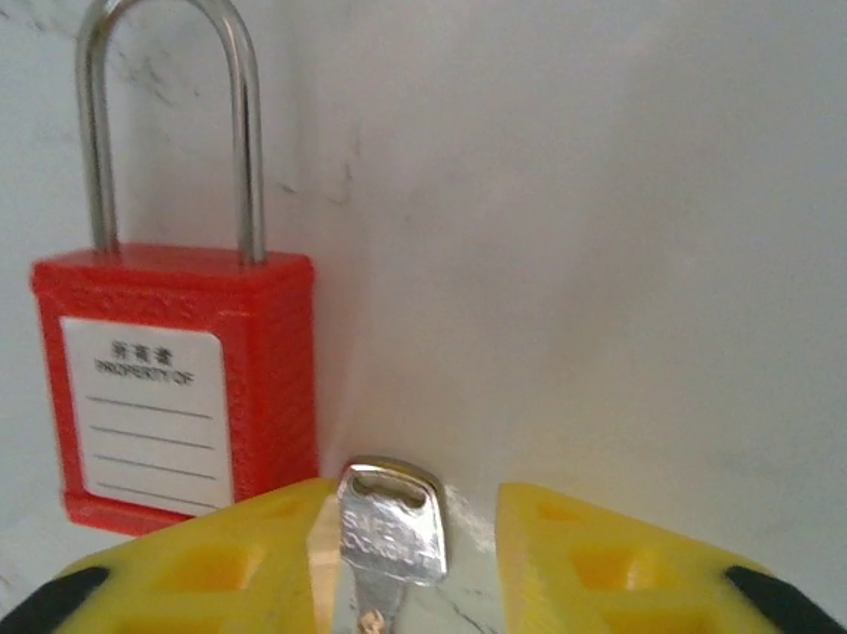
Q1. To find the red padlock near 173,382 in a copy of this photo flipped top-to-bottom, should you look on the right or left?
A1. left

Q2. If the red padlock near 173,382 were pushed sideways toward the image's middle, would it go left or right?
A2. right

